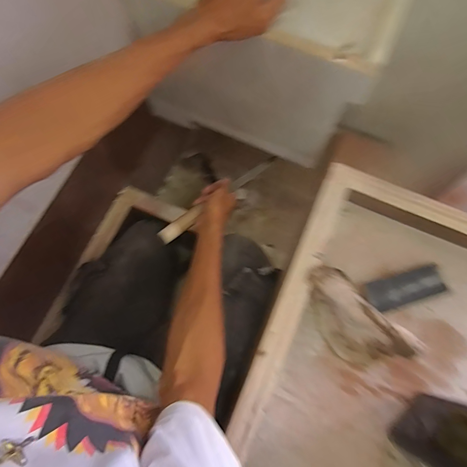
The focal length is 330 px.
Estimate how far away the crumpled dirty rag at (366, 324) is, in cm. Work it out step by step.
Edges: (313, 268), (412, 356)
Actual span across the view: about 19.0 cm
Span in the image = sqrt((412 - 313)^2 + (356 - 268)^2) = 132 px
Depth = focal length * actual span / span in the image = 330 * 19.0 / 132 = 47.5 cm
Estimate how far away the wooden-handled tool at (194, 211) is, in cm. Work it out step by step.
Edges: (162, 242), (274, 156)
Actual span across the view: about 26.9 cm
Span in the image = sqrt((274 - 162)^2 + (242 - 156)^2) = 141 px
Depth = focal length * actual span / span in the image = 330 * 26.9 / 141 = 63.0 cm
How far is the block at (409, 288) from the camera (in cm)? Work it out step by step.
Edges: (366, 300), (440, 275)
Actual span across the view: about 12.0 cm
Span in the image = sqrt((440 - 366)^2 + (300 - 275)^2) = 78 px
Depth = focal length * actual span / span in the image = 330 * 12.0 / 78 = 50.8 cm
